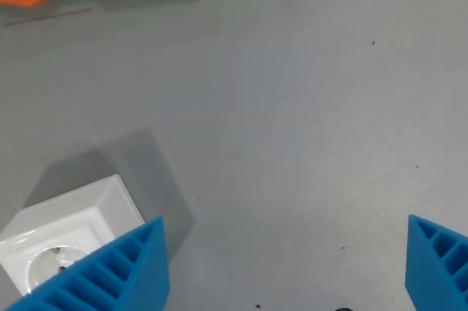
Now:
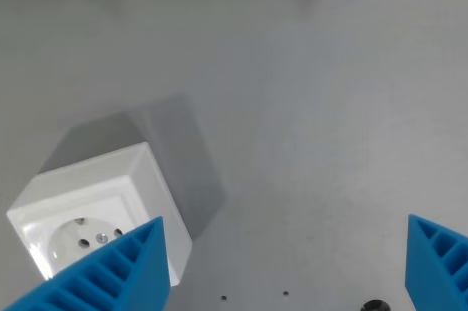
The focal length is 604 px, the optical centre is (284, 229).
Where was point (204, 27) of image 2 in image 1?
[161, 69]
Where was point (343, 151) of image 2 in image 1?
[297, 172]
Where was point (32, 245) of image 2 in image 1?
[14, 274]
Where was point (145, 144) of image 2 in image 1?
[116, 176]
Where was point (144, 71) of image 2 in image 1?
[110, 111]
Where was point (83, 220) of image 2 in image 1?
[59, 249]
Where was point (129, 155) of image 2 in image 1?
[101, 187]
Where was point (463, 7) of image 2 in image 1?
[393, 37]
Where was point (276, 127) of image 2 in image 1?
[234, 154]
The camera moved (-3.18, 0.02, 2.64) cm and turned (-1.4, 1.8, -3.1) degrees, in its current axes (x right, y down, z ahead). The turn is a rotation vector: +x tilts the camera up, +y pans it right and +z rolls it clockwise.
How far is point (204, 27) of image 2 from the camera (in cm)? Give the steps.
Same point in image 1: (161, 69)
Lens distortion: small
With the camera's turn undone = (161, 69) rotated by (1.4, -1.8, 3.1) degrees = (150, 45)
Parallax in x = 150 - 204 = -54 px
Pixels from centre = 150 - 284 = -134 px
Depth = (focal length * move right - pixels from centre * move ahead) / parallax = (604 * (-3.18) - (-134) * 2.64) / (-54) = (-1920.72 - (-353.76)) / (-54) = -1566.96 / (-54) = 29.0 cm
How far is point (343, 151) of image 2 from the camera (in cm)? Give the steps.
Same point in image 1: (297, 172)
Lens distortion: small
With the camera's turn undone = (297, 172) rotated by (1.4, -1.8, 3.1) degrees = (282, 157)
Parallax in x = 282 - 343 = -61 px
Pixels from centre = 282 - 284 = -2 px
Depth = (focal length * move right - pixels from centre * move ahead) / parallax = (604 * (-3.18) - (-2) * 2.64) / (-61) = (-1920.72 - (-5.28)) / (-61) = -1915.44 / (-61) = 31.4 cm
